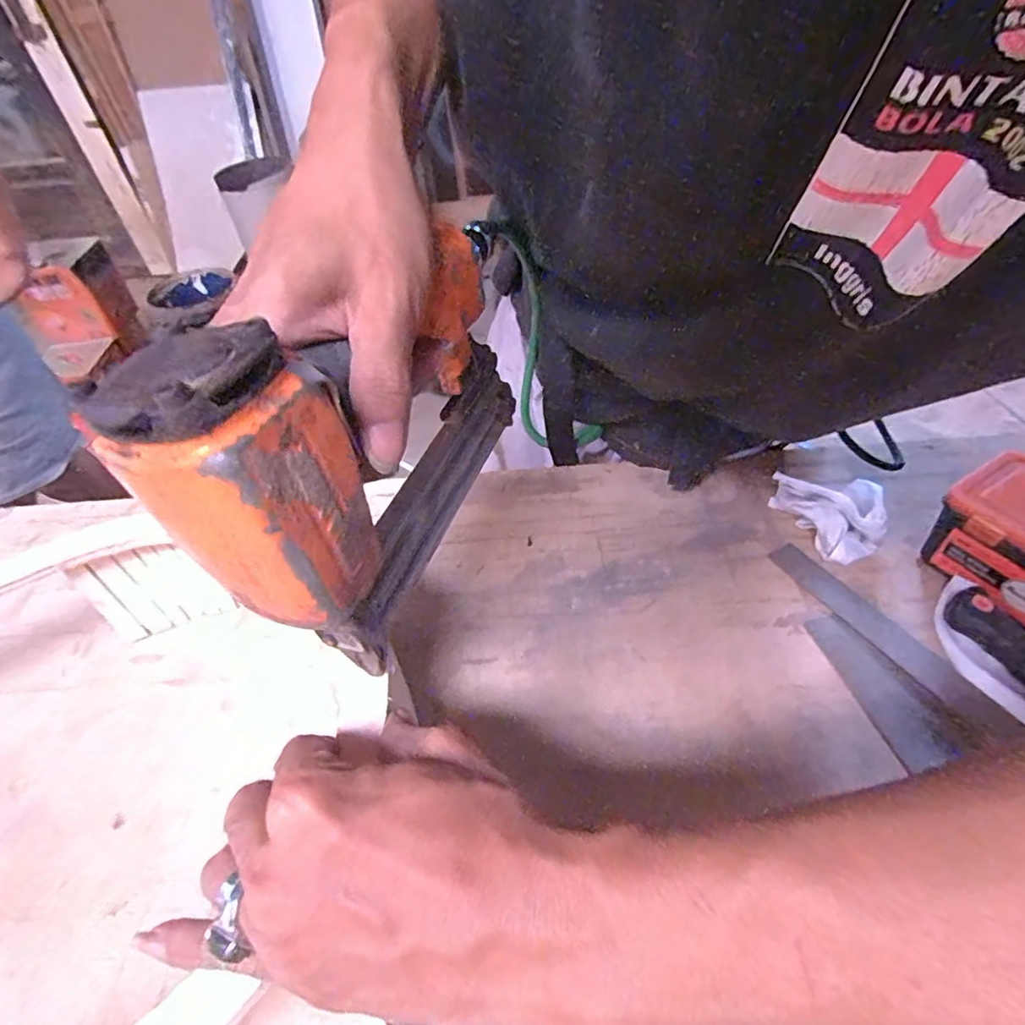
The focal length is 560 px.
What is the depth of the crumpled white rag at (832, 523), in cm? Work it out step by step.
Endpoints: (769, 507), (885, 507)
Physical size: about 9.0 cm
Size in pixels = 885 - 769 = 116 px
Distance = focal length * physical size / size in pixels = 560 * 9.0 / 116 = 43.4 cm
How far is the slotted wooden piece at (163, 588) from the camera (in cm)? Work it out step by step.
Endpoints: (65, 570), (238, 606)
Physical size: about 12.5 cm
Size in pixels = sqrt((238 - 65)^2 + (606 - 570)^2) = 177 px
Distance = focal length * physical size / size in pixels = 560 * 12.5 / 177 = 39.5 cm
